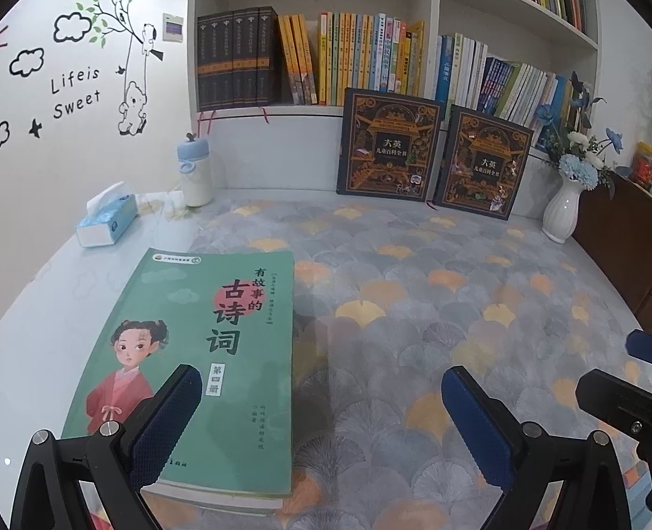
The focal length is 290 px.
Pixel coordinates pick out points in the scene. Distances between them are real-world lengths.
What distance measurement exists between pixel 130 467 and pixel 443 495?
0.23 m

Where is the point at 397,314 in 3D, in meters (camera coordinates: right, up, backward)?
(0.084, -0.057, -0.325)

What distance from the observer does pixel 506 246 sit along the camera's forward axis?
0.49 meters

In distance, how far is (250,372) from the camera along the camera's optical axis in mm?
184

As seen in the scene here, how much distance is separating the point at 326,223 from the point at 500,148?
16.67 inches

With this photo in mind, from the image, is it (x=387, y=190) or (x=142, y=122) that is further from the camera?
(x=142, y=122)

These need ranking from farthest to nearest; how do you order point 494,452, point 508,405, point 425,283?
point 425,283 → point 508,405 → point 494,452

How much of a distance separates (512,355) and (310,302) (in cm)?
25.5

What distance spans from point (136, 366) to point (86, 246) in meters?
0.43

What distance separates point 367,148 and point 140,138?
202.6 centimetres

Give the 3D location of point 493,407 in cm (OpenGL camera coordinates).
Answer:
(5.5, -4.5, -7.4)

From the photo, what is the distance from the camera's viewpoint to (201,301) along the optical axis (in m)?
0.23

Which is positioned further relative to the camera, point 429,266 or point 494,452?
point 429,266

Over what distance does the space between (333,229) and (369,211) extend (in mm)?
113

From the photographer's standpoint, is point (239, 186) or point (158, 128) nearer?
point (239, 186)

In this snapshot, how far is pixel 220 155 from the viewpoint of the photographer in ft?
1.91

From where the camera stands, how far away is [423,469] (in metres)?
0.18

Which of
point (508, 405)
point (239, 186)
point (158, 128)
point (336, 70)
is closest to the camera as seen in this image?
point (508, 405)

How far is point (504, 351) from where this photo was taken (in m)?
0.28

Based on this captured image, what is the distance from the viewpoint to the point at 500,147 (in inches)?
20.00

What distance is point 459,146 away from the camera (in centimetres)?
52.9

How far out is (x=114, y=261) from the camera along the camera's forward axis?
0.40 m

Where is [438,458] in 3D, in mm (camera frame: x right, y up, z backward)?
(97, -161, -189)
